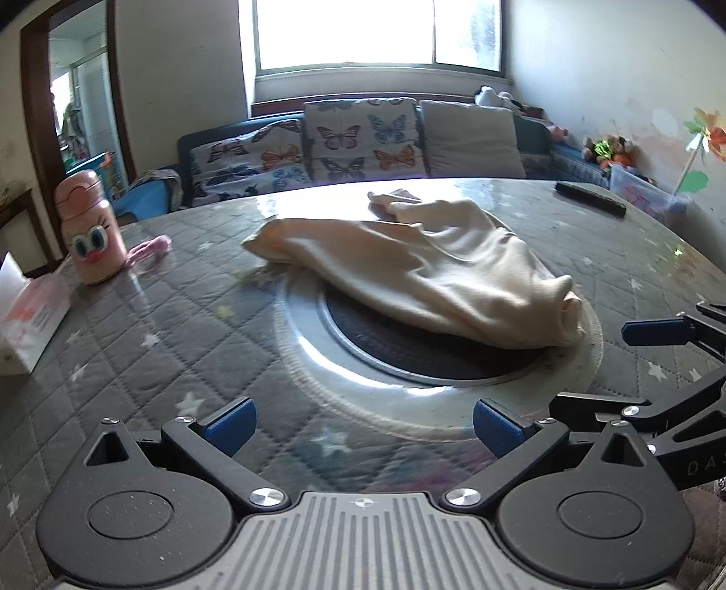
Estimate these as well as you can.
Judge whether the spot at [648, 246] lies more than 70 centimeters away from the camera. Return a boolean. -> False
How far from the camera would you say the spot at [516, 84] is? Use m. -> About 2.161 meters.
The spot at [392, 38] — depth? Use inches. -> Its depth is about 78.8 inches.
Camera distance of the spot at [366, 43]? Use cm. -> About 200.8 centimeters from the camera.
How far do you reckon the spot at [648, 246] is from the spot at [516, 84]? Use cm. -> I'd say 269.0 centimeters.
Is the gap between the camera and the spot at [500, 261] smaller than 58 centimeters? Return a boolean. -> True
